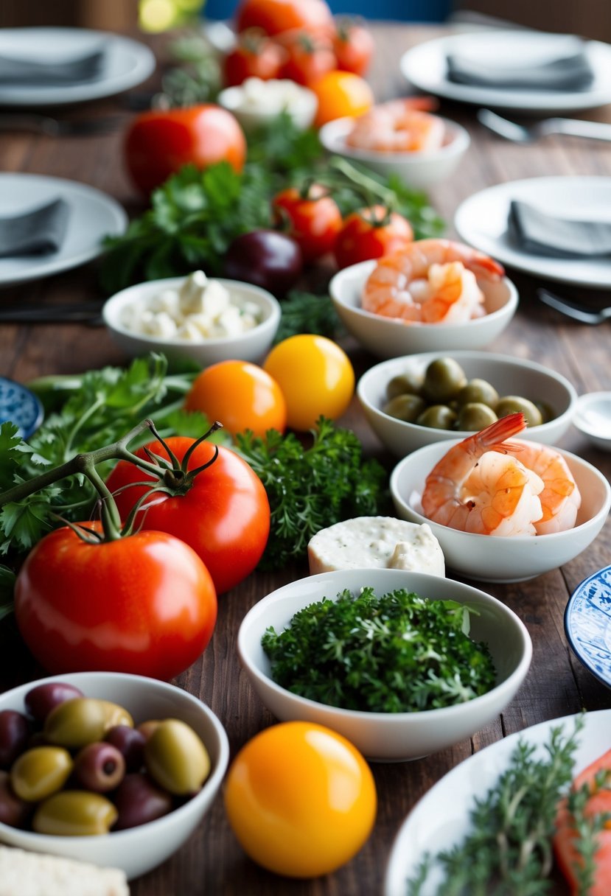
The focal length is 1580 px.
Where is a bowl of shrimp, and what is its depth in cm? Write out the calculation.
Position in the image: (424, 298)
Edges: (334, 303), (517, 295)
Apparent size = √((517 − 334)² + (303 − 295)²) = 183 px
Physical size ≈ 11.3 cm
Distance = focal length × physical size ÷ apparent size = 1580 × 11.3 ÷ 183 = 97.6 cm
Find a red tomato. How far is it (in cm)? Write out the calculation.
Position in the image: (116, 605)
Edges: (15, 597), (216, 610)
Apparent size = √((216 − 15)² + (610 − 597)²) = 201 px
Physical size ≈ 8.3 cm
Distance = focal length × physical size ÷ apparent size = 1580 × 8.3 ÷ 201 = 65.2 cm
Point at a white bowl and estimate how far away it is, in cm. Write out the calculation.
Position in the image: (390, 725)
Edges: (237, 647), (522, 679)
Apparent size = √((522 − 237)² + (679 − 647)²) = 287 px
Physical size ≈ 11.5 cm
Distance = focal length × physical size ÷ apparent size = 1580 × 11.5 ÷ 287 = 63.3 cm
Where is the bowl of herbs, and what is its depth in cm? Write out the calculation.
Position in the image: (385, 656)
Edges: (237, 646), (525, 670)
Apparent size = √((525 − 237)² + (670 − 646)²) = 289 px
Physical size ≈ 11.6 cm
Distance = focal length × physical size ÷ apparent size = 1580 × 11.6 ÷ 289 = 63.4 cm
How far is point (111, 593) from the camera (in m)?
0.641
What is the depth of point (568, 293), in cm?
113.4
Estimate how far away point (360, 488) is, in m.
0.792
